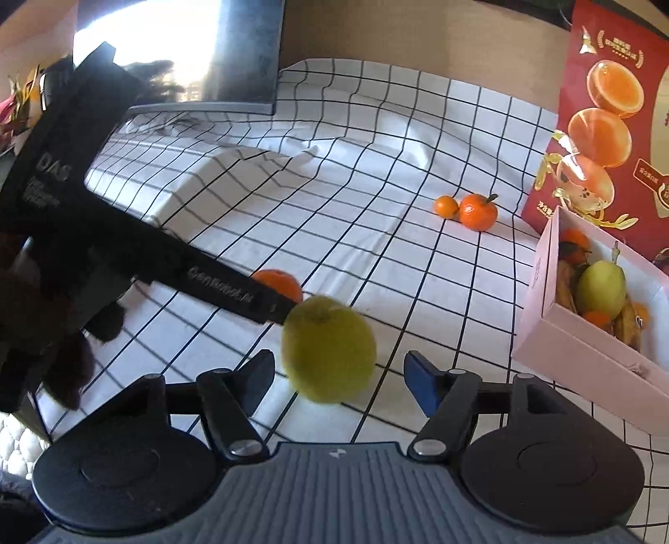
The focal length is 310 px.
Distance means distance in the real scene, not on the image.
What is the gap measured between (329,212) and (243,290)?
0.247 m

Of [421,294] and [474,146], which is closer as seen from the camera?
[421,294]

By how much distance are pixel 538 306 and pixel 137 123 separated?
31.46 inches

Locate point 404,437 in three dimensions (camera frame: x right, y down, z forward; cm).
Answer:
(4.1, 9.8, 18.0)

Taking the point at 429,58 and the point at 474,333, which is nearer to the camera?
the point at 474,333

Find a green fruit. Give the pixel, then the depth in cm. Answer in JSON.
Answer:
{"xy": [329, 350], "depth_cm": 13.2}

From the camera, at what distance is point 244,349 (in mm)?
221

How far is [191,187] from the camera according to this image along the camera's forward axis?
33.8 cm

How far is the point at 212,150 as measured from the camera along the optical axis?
0.375 m

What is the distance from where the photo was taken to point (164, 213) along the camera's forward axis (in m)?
0.311

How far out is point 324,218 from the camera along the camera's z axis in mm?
349

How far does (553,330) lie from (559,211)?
189 millimetres

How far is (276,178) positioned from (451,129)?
26.3cm

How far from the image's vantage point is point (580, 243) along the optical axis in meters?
0.269

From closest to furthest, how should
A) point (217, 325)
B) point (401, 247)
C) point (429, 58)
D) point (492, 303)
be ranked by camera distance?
point (217, 325), point (492, 303), point (401, 247), point (429, 58)

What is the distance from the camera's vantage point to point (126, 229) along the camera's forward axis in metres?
0.089

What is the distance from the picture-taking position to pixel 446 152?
0.384 m

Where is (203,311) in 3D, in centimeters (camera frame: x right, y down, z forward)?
(-11.3, 2.3, 24.3)
